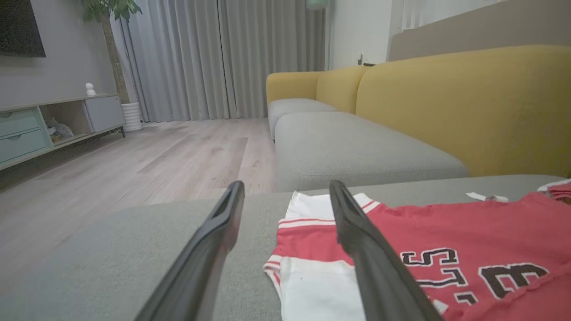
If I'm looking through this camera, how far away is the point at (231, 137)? Somewhere near 2358 mm.
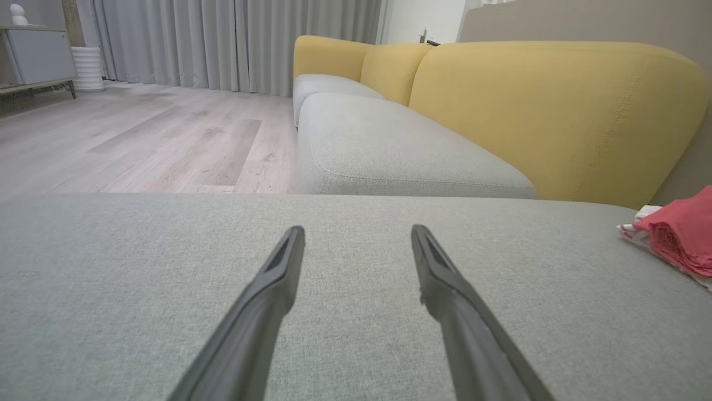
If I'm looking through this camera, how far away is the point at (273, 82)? Somewhere near 3222 mm.
